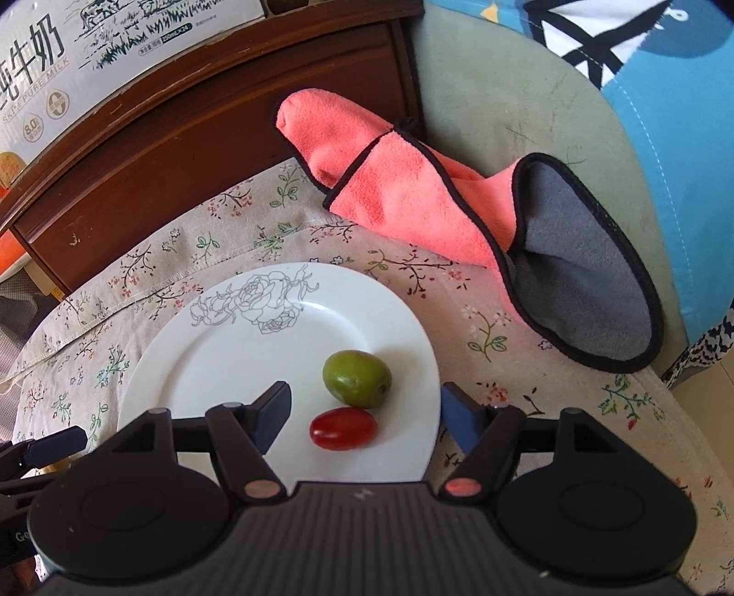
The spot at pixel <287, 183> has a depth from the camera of 291mm.
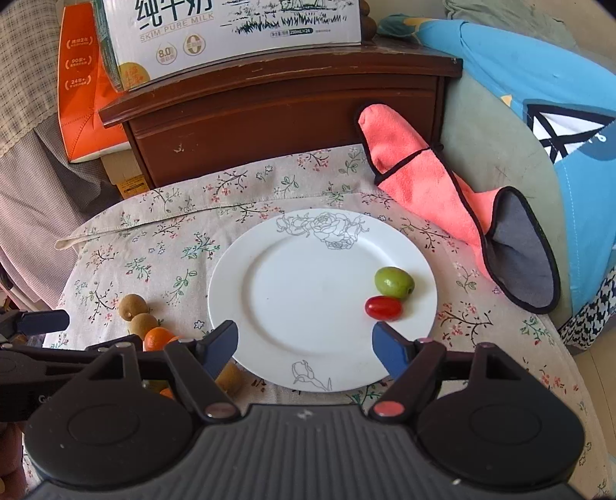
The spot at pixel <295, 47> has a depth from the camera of 310mm.
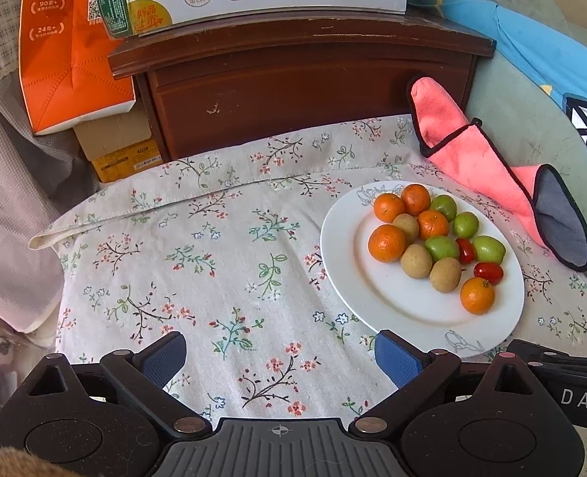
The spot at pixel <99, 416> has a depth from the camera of 52mm.
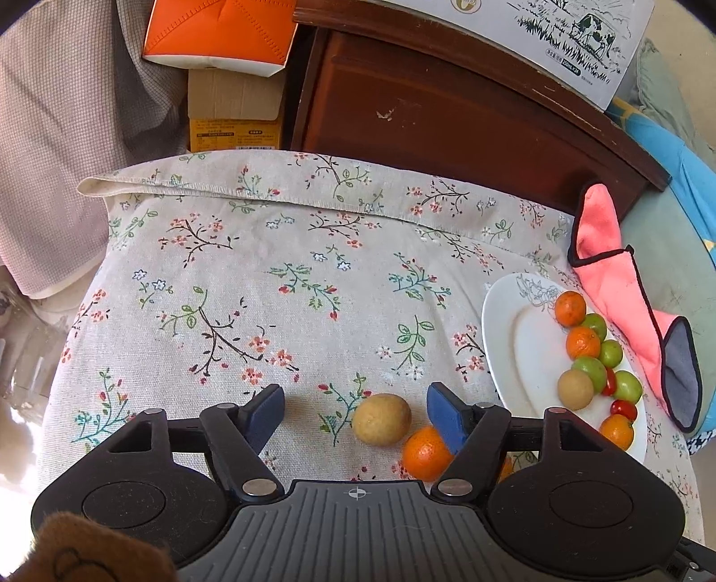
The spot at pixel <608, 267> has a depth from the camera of 323mm.
